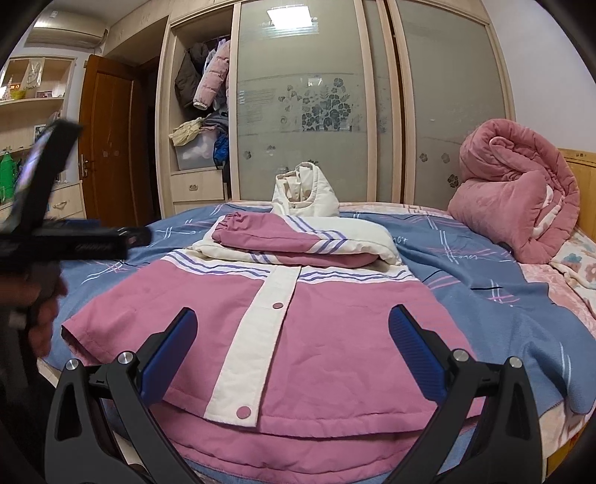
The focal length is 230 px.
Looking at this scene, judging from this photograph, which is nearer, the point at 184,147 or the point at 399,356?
the point at 399,356

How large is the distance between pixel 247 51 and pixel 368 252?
55.08 inches

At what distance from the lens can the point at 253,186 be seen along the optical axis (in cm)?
131.8

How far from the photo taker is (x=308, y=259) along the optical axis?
1.494 ft

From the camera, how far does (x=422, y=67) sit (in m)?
0.901

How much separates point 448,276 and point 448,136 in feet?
3.674

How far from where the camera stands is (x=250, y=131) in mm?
1207

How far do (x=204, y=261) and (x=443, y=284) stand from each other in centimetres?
48.3

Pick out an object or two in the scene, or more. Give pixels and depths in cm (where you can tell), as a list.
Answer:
- rolled pink quilt (518, 194)
- wooden headboard (581, 175)
- blue patterned sheet (484, 268): 41.3 cm
- cream snap placket (261, 328): 26.9 cm
- brown door (108, 149): 144.3 cm

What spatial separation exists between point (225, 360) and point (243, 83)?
4.643 ft

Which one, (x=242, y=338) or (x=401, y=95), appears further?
(x=401, y=95)

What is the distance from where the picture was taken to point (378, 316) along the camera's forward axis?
283 millimetres

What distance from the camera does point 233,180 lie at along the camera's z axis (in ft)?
4.300

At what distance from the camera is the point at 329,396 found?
0.593 ft

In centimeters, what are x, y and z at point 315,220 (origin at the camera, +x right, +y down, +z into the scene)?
(4.4, -4.9, 49.9)

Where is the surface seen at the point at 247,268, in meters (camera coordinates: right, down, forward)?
(-0.094, 0.050, 0.441)

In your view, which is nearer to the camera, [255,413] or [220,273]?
[255,413]

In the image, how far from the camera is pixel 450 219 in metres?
0.918
